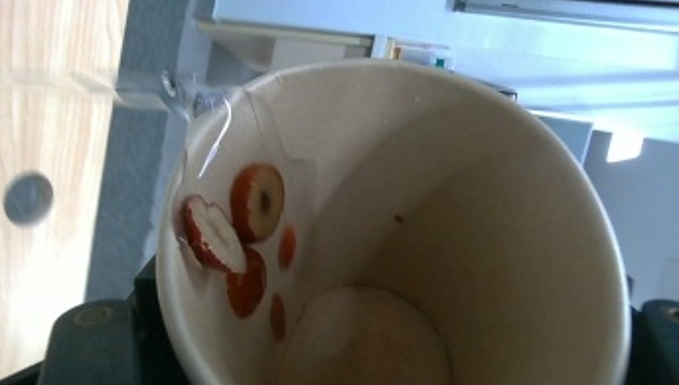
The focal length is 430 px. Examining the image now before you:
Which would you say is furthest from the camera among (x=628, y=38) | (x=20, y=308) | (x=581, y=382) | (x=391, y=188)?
(x=628, y=38)

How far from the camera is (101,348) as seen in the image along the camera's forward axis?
59mm

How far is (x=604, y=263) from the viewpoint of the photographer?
72mm

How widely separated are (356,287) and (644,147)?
2.351m

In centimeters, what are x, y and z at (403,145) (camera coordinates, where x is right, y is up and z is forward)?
(1.6, 1.2, 11.2)

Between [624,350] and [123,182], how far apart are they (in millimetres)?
1486

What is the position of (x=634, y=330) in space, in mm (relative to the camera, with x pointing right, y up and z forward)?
(47, -22, 69)

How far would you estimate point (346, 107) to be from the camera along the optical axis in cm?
10.2

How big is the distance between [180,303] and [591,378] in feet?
0.206

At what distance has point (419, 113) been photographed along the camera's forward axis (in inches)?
3.99

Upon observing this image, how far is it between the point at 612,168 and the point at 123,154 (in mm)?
2133

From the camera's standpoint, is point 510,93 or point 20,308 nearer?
point 20,308

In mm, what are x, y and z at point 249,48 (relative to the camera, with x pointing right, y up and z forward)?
(-360, 575, 1714)

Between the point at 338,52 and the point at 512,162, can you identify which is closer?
the point at 512,162

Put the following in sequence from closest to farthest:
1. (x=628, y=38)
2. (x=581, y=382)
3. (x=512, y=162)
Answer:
1. (x=581, y=382)
2. (x=512, y=162)
3. (x=628, y=38)

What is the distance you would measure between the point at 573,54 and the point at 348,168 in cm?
144.4

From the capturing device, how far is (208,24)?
61.17 inches

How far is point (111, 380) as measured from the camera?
53 mm

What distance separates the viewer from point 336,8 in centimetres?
144.7

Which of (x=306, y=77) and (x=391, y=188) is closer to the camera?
(x=306, y=77)

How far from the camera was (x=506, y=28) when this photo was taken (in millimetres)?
1343

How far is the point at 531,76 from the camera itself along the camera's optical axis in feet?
4.896

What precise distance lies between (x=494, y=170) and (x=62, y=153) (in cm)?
43.5
